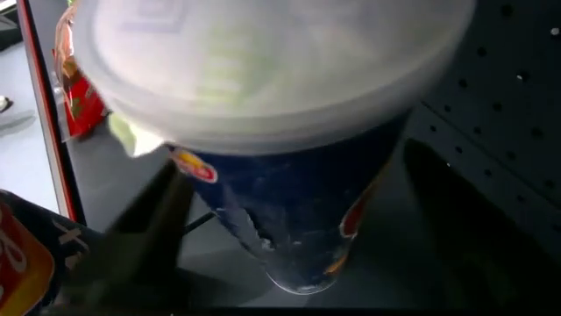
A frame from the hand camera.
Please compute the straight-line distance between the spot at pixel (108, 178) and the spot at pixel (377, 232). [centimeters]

25.1 centimeters

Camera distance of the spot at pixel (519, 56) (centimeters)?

15.6 centimeters

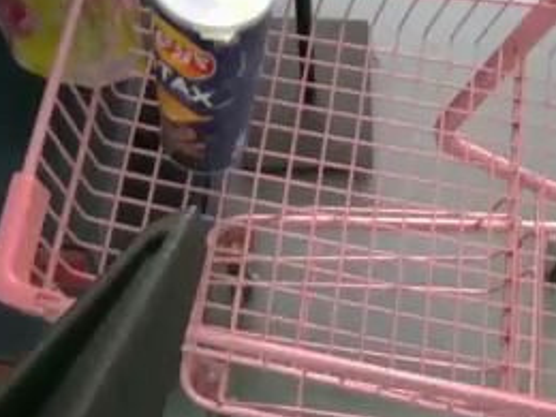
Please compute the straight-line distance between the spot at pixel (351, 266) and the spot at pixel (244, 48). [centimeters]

77.6 centimeters

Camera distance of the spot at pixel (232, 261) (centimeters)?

108.9 centimeters

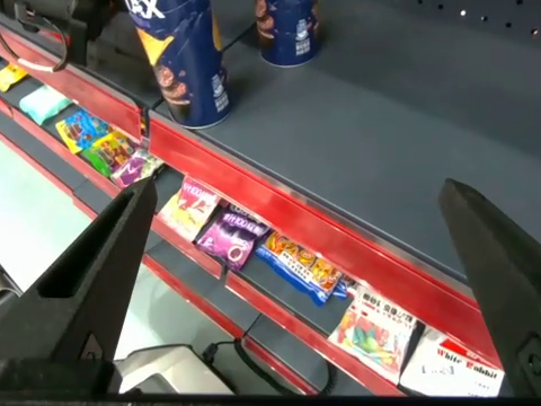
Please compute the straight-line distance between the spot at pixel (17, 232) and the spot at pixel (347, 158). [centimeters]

147.5 centimeters

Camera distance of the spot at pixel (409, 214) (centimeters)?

29.1 centimeters

